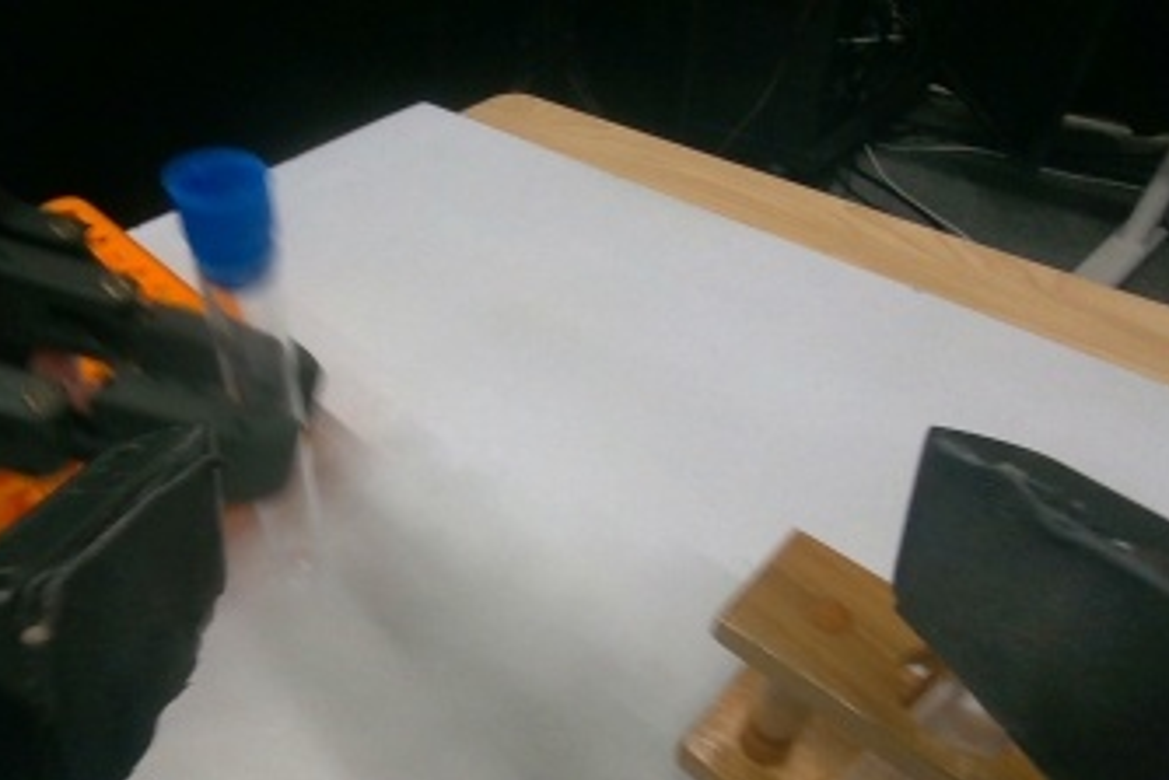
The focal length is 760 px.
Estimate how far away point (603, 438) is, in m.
0.33
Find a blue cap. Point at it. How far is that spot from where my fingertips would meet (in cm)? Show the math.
Where the fingertips would meet: at (541, 464), depth: about 11.2 cm
Blue cap: at (218, 187), depth: about 12.2 cm
Forward = object depth - fingertip depth = 12.2 - 11.2 = 1.0 cm
Right of the fingertips: about -5.1 cm
Down from the fingertips: about -4.4 cm
Distance = sqrt(forward^2 + right^2 + down^2) = sqrt(1.0^2 + (-5.1)^2 + (-4.4)^2) = 6.8 cm
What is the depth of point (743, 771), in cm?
21.4
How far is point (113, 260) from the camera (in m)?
0.38
